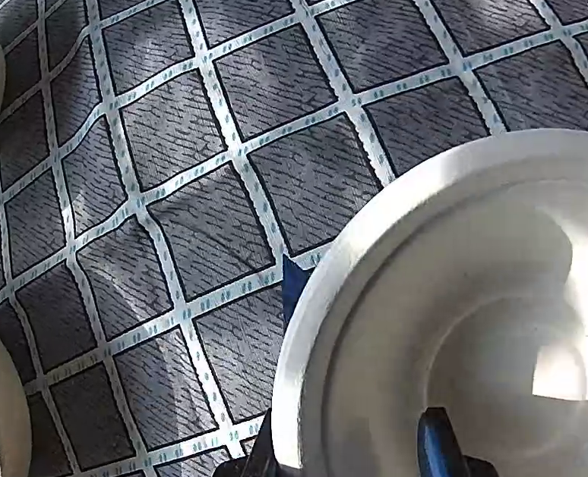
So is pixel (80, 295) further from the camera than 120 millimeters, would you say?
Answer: Yep.
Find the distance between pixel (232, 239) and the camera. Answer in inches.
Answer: 6.3 inches.
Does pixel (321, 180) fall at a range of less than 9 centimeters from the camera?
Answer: Nope.
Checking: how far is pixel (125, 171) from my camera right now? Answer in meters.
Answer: 0.177 meters.
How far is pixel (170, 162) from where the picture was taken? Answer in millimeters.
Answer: 171 millimeters.
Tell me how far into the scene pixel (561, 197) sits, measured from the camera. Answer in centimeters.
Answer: 9.5 centimeters.
